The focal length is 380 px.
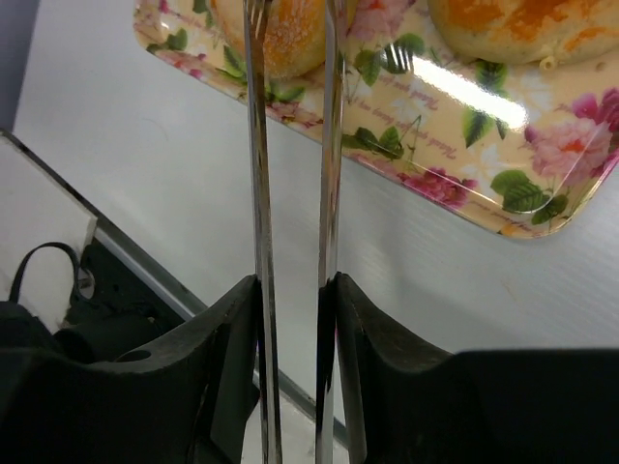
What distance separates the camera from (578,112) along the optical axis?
161 millimetres

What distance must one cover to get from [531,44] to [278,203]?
150 millimetres

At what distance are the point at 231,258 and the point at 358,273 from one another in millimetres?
91

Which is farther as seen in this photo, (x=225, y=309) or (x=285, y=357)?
(x=285, y=357)

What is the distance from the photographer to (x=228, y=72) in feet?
0.80

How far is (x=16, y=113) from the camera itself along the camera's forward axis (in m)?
0.37

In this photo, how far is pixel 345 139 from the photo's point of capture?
205 millimetres

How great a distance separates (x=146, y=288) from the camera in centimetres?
29.7

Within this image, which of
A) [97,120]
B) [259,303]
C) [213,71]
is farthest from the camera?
[97,120]

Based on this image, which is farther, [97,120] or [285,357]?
[97,120]

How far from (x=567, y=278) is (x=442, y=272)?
5.4 cm

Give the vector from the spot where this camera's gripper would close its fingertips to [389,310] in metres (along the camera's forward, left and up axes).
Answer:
(0.061, -0.048, -0.023)

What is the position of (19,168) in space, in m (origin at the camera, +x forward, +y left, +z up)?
(0.363, 0.281, 0.064)

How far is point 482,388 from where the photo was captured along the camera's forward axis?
0.105 feet

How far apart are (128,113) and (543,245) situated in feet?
0.96

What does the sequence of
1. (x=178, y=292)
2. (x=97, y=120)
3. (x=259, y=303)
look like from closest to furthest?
(x=259, y=303) < (x=178, y=292) < (x=97, y=120)

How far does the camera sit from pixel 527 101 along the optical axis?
6.67 inches

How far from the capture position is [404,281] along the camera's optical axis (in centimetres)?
20.5

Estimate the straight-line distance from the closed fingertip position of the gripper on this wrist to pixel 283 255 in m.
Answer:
0.09

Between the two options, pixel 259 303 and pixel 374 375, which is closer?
pixel 374 375

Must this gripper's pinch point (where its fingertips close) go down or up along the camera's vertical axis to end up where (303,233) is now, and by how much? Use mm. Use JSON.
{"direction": "up", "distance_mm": 20}

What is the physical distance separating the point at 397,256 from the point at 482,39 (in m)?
0.11

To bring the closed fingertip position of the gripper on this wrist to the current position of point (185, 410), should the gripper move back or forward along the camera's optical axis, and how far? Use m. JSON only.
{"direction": "back", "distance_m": 0.085}

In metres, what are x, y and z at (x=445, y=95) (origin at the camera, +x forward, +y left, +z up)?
(0.185, -0.065, 0.068)

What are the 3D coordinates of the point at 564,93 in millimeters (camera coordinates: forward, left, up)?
(163, -109, 61)

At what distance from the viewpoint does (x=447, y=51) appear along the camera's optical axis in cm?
18.3

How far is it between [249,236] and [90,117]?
0.610 feet
